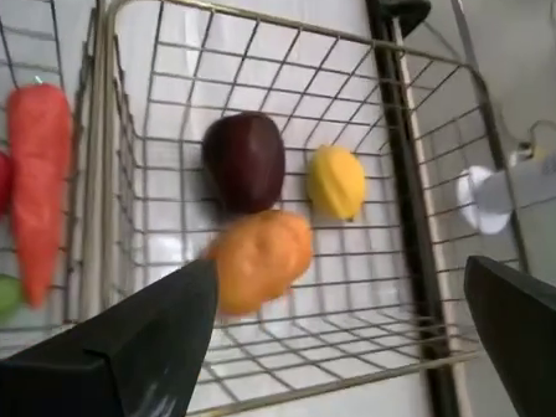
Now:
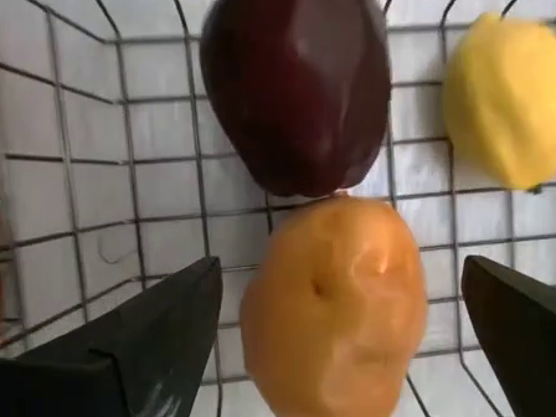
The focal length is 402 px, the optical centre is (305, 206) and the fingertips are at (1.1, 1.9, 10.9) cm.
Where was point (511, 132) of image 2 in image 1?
[337, 191]
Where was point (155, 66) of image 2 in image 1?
[162, 152]
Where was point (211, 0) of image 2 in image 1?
[207, 124]
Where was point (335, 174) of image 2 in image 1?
[261, 203]
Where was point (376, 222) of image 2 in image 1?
[288, 217]
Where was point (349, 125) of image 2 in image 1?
[269, 182]
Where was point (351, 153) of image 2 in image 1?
[269, 195]
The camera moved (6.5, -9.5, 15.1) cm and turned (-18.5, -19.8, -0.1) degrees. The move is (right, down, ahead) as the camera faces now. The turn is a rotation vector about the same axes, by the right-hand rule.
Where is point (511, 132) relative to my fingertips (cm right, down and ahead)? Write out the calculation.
Same point in image 1: (337, 191)
Lens distortion: small
Without the rotation = (337, 191) rotated by (18.5, 19.8, 0.1) degrees = (497, 45)
Parallax in y = 45 - 132 = -87 px
Pixels from centre = 45 - 206 = -161 px
Depth = (focal length * move down - pixels from centre * move ahead) / parallax = (402 * (-9.5) - (-161) * 15.1) / (-87) = (-3819 - (-2431.1)) / (-87) = -1387.9 / (-87) = 16.0 cm
Right of the camera = (x - centre x) * depth / focal length = (511 - 305) * 16.0 / 402 = 8.2 cm
Down from the camera = (y - centre y) * depth / focal length = (132 - 206) * 16.0 / 402 = -2.9 cm
Offset = (right, down, depth) - fingertips = (8.2, -2.9, 16.0) - (1.1, 1.9, 10.9) = (7.1, -4.8, 5.1) cm
Is that point where the fingertips would close? no
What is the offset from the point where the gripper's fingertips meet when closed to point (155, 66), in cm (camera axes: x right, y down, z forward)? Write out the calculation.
Same point in image 1: (162, 152)
Lens distortion: small
Without the rotation = (162, 152) rotated by (18.5, 19.8, 0.1) degrees = (301, 15)
Parallax in x = 301 - 155 = 146 px
Pixels from centre = 301 - 305 = -4 px
Depth = (focal length * move right - pixels from centre * move ahead) / parallax = (402 * 6.5 - (-4) * 15.1) / 146 = (2613 - (-60.4)) / 146 = 2673.4 / 146 = 18.3 cm
Right of the camera = (x - centre x) * depth / focal length = (155 - 305) * 18.3 / 402 = -6.8 cm
Down from the camera = (y - centre y) * depth / focal length = (66 - 206) * 18.3 / 402 = -6.4 cm
Offset = (right, down, depth) - fingertips = (-6.8, -6.4, 18.3) - (1.1, 1.9, 10.9) = (-7.9, -8.3, 7.4) cm
Is that point where the fingertips would close? no
